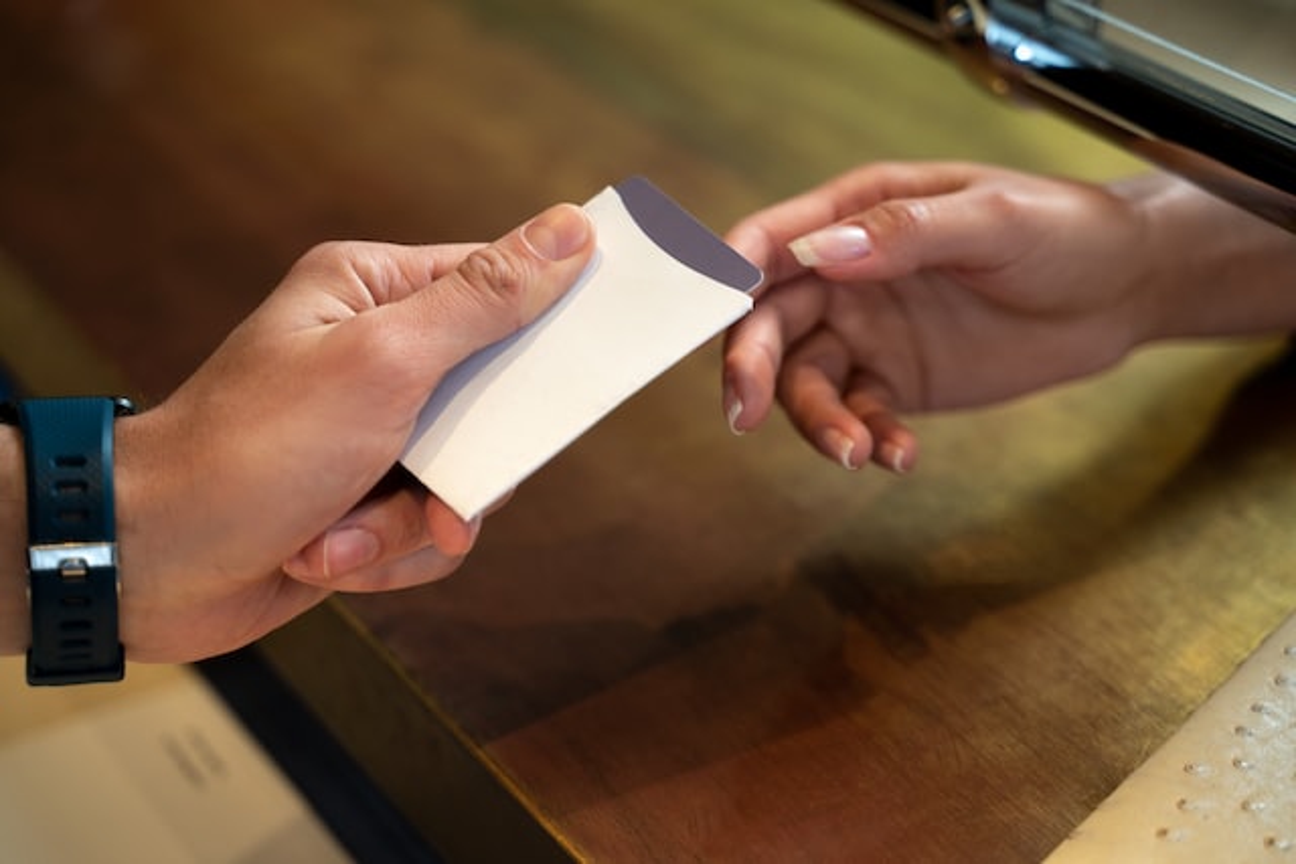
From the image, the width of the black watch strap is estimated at 1.9 centimetres.
